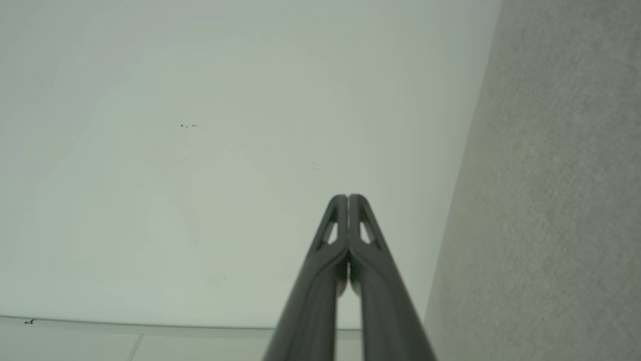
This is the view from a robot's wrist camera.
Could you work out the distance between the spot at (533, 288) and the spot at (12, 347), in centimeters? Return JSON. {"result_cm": 128.3}
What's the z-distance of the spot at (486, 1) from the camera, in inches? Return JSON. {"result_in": 18.4}
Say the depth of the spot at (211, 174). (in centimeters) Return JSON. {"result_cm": 71.7}
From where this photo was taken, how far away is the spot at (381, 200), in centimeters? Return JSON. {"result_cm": 72.0}
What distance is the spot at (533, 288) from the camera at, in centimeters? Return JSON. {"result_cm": 22.5}
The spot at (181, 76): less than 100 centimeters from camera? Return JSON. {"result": true}
